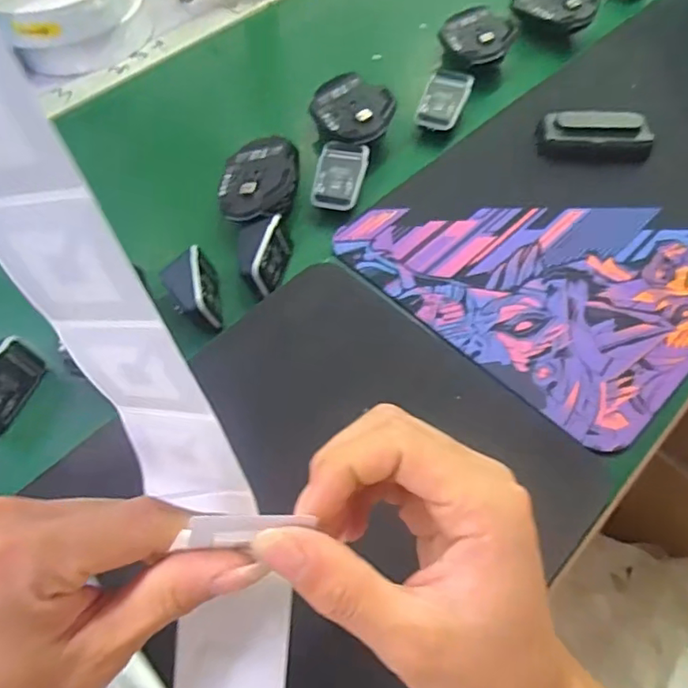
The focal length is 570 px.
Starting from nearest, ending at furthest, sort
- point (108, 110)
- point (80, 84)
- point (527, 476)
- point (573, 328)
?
point (527, 476)
point (573, 328)
point (80, 84)
point (108, 110)

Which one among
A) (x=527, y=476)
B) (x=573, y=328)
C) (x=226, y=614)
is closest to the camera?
(x=226, y=614)

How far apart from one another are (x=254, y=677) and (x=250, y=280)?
0.32 metres

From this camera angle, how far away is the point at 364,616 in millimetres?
180

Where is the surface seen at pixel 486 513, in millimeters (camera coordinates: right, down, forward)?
(46, 55, 187)

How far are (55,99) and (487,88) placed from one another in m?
0.51

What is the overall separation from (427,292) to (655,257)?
0.668 ft

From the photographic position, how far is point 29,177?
13.9 cm

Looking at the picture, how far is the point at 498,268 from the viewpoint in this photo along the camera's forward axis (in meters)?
0.50

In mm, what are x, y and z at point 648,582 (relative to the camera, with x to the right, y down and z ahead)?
(420, 328, 792)

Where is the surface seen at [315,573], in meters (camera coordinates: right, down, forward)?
(-0.009, 0.072, 0.179)

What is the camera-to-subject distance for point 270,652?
223mm

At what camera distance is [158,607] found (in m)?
0.18

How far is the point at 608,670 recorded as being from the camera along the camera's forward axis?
71.2 centimetres

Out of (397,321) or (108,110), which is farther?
(108,110)

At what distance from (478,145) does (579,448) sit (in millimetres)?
317

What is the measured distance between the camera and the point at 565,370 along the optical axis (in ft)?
1.46

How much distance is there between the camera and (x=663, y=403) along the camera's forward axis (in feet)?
1.40

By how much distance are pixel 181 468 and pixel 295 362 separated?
0.21 metres

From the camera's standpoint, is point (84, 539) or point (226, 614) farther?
point (226, 614)

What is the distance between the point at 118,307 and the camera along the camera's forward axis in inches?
6.55

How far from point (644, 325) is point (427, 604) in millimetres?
367

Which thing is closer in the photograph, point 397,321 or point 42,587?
point 42,587
